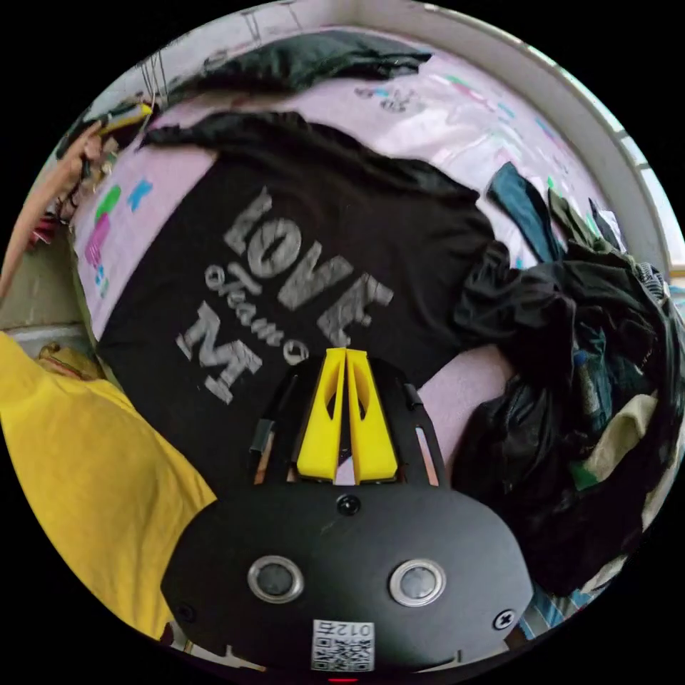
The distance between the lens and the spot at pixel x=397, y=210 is 24.0 cm.
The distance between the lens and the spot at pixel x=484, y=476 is 24.2 cm.
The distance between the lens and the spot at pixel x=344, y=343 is 26.7 cm.
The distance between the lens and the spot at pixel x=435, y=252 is 25.4 cm.
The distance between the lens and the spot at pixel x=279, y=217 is 24.4 cm.
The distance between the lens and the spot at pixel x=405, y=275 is 25.7 cm.
